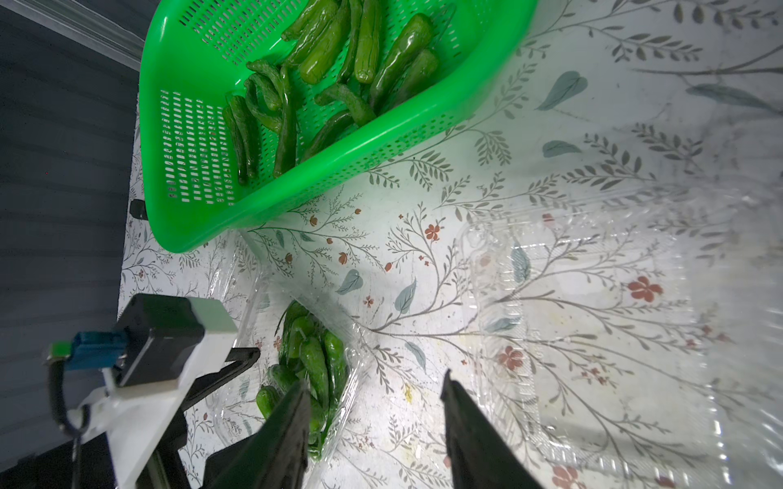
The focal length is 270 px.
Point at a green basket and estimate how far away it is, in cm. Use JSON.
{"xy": [205, 36], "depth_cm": 33.3}
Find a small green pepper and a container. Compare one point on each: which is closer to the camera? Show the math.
Small green pepper: pixel (237, 141), depth ≈ 34.2 cm
Container: pixel (624, 301), depth ≈ 17.4 cm
Compare the depths: 17.4 < 34.2
Answer: container
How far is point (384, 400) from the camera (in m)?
0.250
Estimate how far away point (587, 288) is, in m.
0.183
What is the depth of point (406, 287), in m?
0.246
